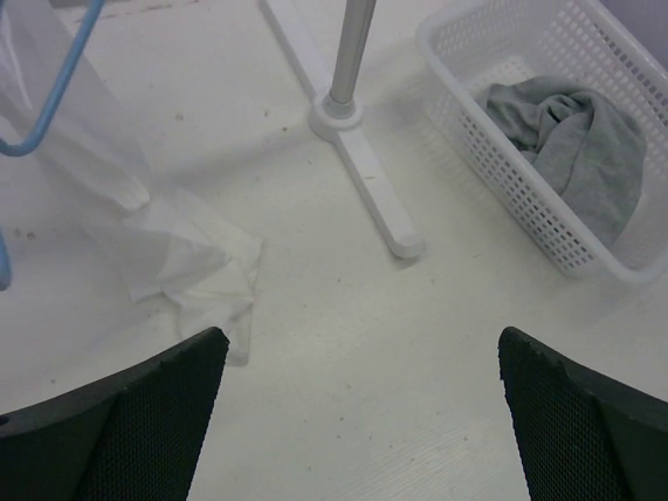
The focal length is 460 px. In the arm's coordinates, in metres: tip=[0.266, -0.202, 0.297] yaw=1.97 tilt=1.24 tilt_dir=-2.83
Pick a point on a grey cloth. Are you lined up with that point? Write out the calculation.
Grey cloth: at (586, 146)
Going straight down, the gripper lands at: (291, 431)
Error right in the picture ≈ 0.277 m
Error up in the picture ≈ 0.281 m
Picture right, in the arm's axes = (cos(yaw), sin(yaw)) = (cos(1.97), sin(1.97)) = (-0.389, 0.921)
Picture up, in the arm's axes = (-sin(yaw), cos(yaw)) = (-0.921, -0.389)
Move = error right · picture right + error up · picture up = 0.277 · (-0.389, 0.921) + 0.281 · (-0.921, -0.389) = (-0.367, 0.146) m
Target = tip + move = (0.266, -0.202) + (-0.367, 0.146) = (-0.101, -0.056) m
Distance to move = √((-0.367)² + 0.146²) = 0.395 m
Lined up (within 0.02 m)? 0.395 ≥ 0.02, so no
